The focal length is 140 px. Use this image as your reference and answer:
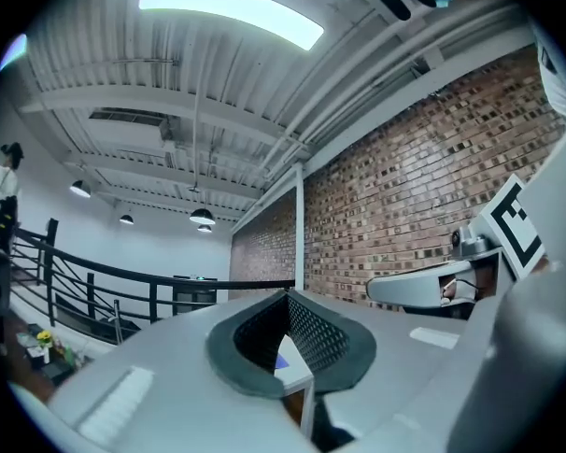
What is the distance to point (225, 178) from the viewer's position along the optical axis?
3.125 m

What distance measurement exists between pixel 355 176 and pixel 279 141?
39.06 inches

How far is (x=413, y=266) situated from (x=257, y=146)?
8.271ft

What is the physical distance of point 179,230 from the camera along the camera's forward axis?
512.4cm

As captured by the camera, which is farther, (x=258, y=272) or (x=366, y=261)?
(x=258, y=272)

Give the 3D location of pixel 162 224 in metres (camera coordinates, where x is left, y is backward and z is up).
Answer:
(4.902, -4.747, 0.043)

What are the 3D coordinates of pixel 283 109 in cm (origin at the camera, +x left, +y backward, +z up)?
(0.2, -149.1, 149.5)

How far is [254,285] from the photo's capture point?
1442 millimetres

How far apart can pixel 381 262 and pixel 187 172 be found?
3.712 meters

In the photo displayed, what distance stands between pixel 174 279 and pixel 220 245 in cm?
522.2

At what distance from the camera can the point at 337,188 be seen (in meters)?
1.418

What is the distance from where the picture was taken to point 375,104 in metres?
1.165

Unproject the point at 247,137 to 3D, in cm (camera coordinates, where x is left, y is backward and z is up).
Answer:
(56.0, -197.5, 140.0)

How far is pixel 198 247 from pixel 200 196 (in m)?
2.417

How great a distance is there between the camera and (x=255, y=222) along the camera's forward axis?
3.772 m

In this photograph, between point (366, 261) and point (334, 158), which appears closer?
point (366, 261)

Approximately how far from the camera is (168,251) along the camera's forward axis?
4.735m

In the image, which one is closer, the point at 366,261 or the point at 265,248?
the point at 366,261

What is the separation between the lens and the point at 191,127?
1631 millimetres

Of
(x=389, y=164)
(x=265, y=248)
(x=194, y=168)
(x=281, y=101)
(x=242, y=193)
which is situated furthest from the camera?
(x=242, y=193)

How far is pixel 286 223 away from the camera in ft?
7.501

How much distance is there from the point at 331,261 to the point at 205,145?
2.444 metres

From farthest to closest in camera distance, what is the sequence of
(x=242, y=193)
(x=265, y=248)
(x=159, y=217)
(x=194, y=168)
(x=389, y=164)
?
1. (x=159, y=217)
2. (x=242, y=193)
3. (x=265, y=248)
4. (x=194, y=168)
5. (x=389, y=164)
